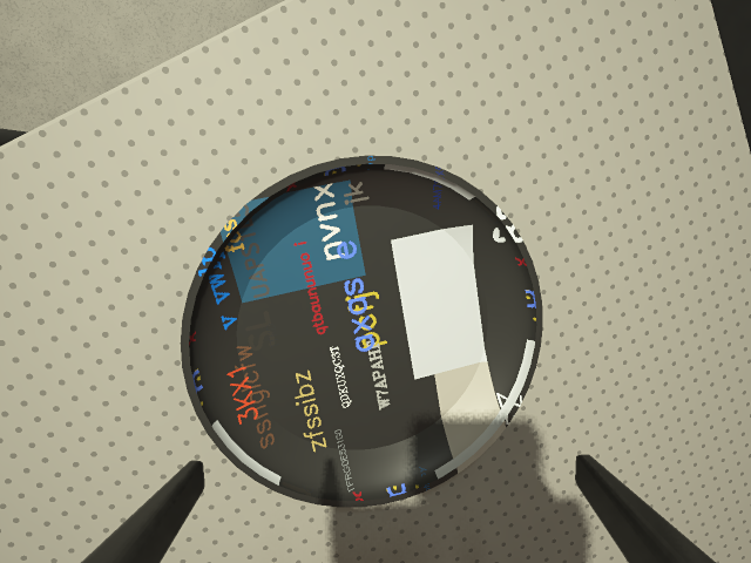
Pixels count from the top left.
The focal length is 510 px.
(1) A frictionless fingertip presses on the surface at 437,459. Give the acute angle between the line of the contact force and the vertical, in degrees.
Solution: 39
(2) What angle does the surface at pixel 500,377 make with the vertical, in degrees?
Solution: 56
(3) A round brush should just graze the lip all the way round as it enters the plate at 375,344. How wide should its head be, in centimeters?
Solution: 18
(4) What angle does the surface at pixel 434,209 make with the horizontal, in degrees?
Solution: 28
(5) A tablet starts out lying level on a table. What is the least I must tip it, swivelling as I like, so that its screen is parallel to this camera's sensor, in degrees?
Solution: 18
